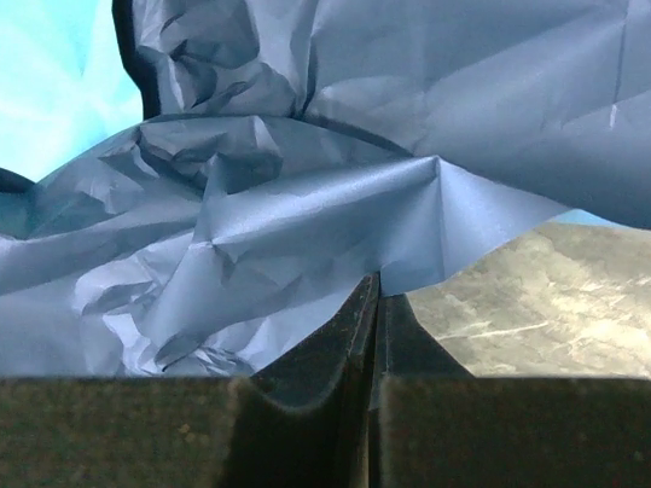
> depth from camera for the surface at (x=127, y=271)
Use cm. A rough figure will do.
I'd say 17 cm.
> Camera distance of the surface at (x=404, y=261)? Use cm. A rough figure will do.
Depth: 13 cm.
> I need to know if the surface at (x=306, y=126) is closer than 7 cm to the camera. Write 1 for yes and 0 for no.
0
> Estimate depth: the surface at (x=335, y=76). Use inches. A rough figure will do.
7 in.
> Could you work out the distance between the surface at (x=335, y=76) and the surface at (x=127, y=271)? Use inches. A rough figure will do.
Estimated: 3 in.
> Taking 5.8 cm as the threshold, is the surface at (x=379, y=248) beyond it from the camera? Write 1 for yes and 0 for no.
1
